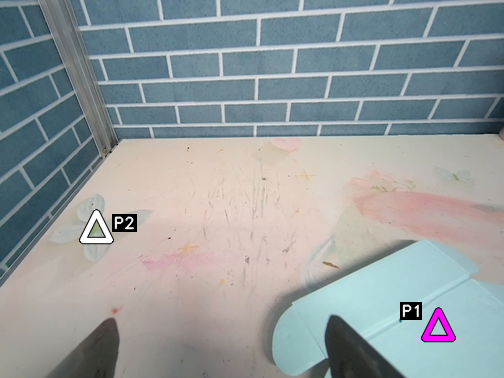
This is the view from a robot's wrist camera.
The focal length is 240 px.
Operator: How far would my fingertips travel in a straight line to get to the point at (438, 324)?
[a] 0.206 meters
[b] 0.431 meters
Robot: [a]
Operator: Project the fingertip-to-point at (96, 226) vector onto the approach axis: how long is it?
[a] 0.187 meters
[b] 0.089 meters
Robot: [a]
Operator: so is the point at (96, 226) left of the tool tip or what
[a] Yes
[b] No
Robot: [a]
